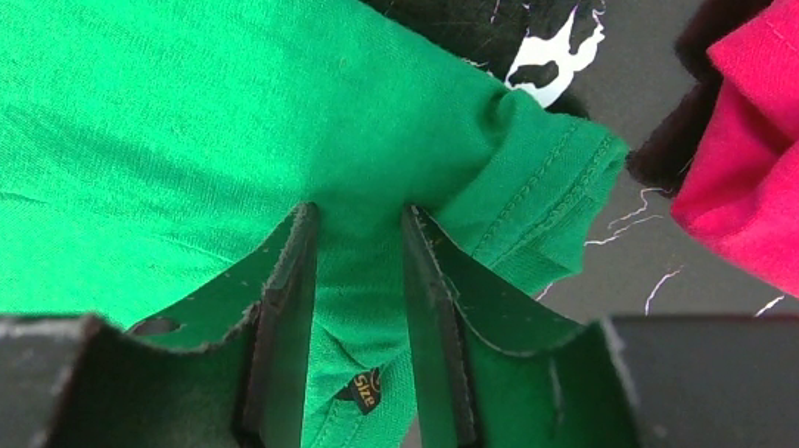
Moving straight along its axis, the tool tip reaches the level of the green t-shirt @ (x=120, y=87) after 0.021 metres.
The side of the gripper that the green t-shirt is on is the left.
